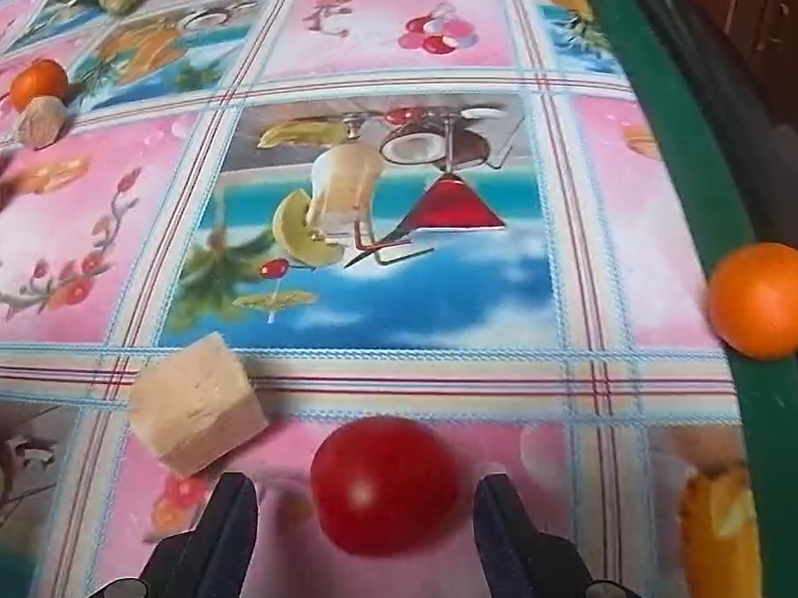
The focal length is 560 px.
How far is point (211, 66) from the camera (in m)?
0.27
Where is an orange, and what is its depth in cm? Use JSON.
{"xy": [765, 299], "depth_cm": 11.8}
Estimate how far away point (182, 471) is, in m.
0.13
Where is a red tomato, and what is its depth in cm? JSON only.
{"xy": [383, 497], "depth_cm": 11.0}
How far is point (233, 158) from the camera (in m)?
0.21
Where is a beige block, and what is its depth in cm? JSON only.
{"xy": [198, 416], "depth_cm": 12.5}
